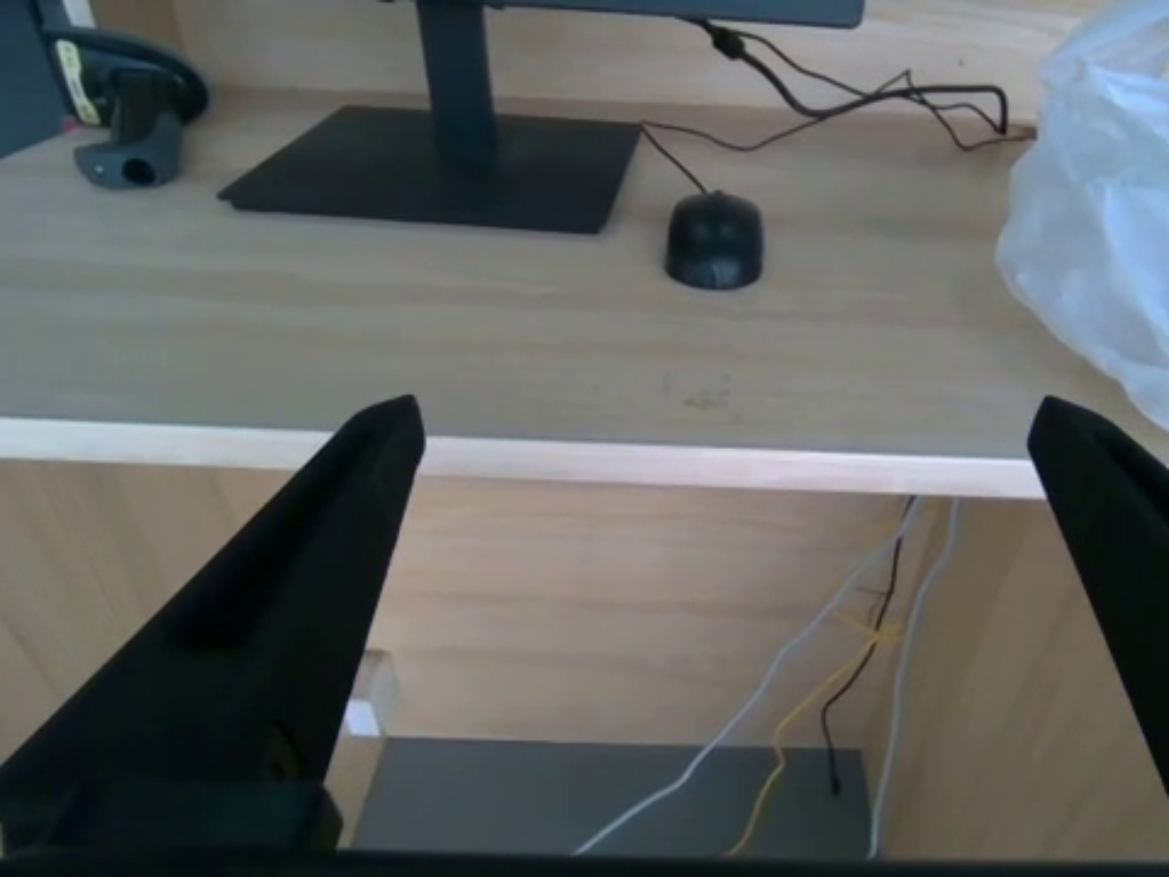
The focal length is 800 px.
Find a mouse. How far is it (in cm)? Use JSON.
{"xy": [714, 220], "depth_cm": 42.8}
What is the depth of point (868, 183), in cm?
56.6
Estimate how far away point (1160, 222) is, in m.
0.312
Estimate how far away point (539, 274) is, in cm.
42.8
